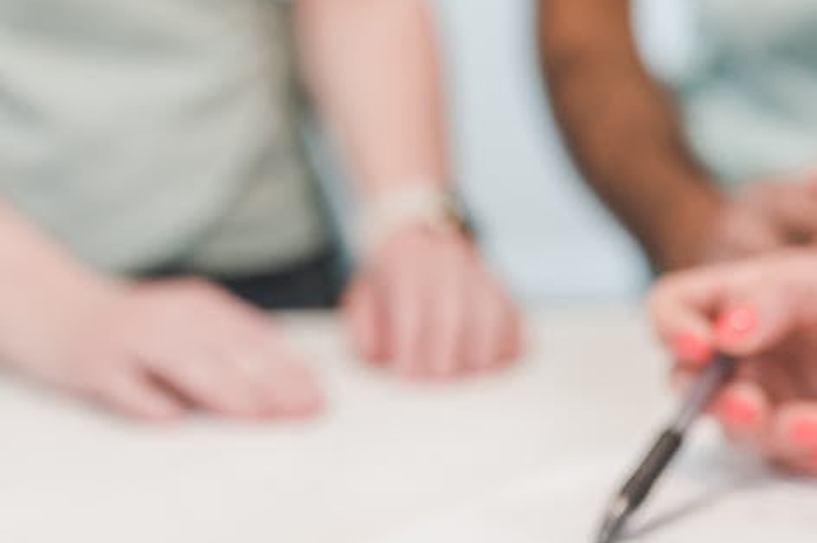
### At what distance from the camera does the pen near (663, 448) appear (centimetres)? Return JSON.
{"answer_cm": 81.6}

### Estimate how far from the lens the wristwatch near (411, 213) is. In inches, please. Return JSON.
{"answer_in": 44.2}

